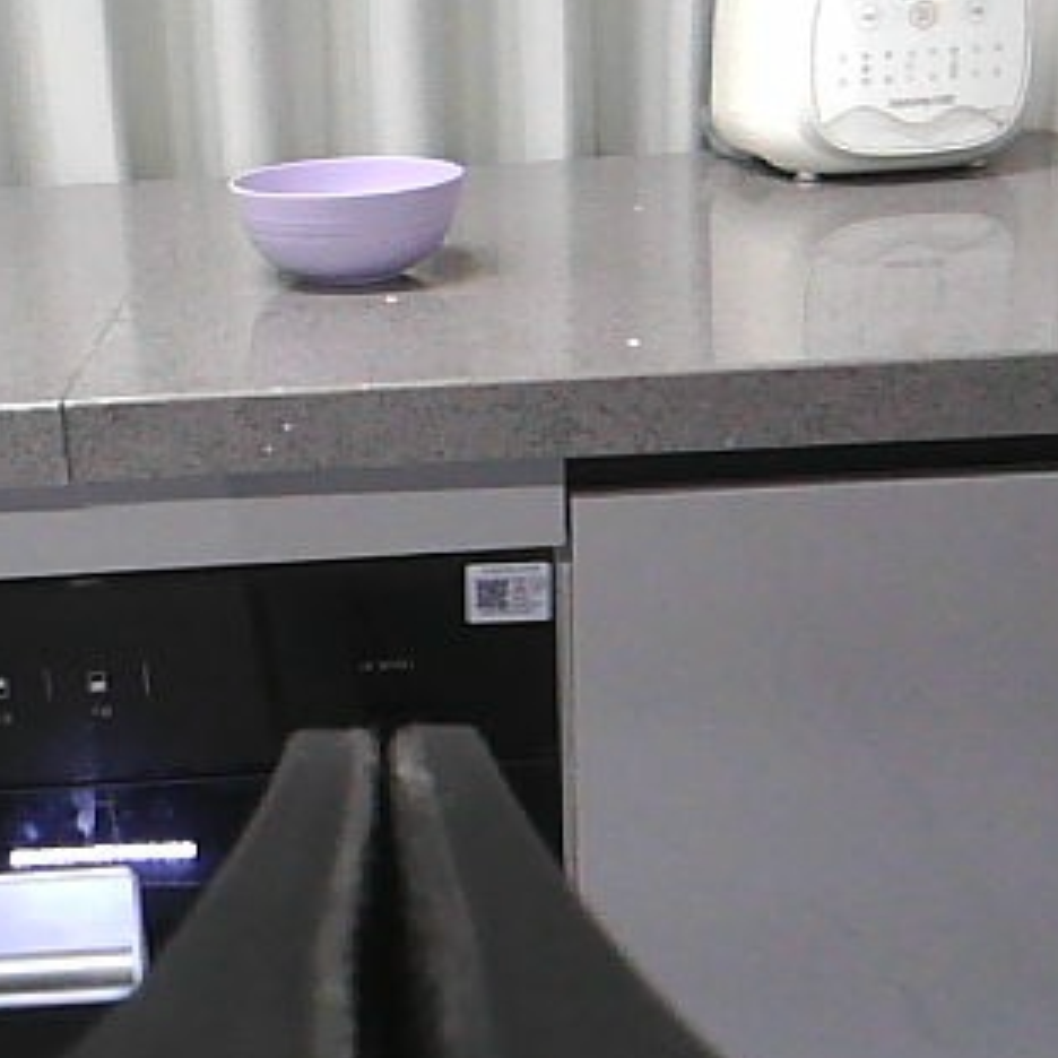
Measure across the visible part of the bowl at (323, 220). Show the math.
True span: about 11.1 cm
Edges: (245, 220), (449, 220)
Apparent span = 449 - 245 = 204 px
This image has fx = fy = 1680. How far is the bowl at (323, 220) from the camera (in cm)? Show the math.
Depth = focal length * true span / apparent span = 1680 * 11.1 / 204 = 91.4 cm
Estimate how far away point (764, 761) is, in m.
0.812
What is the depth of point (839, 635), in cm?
79.1
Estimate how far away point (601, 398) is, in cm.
74.5
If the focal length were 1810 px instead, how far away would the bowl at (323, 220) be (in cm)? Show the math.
Depth = focal length * true span / apparent span = 1810 * 11.1 / 204 = 98.5 cm
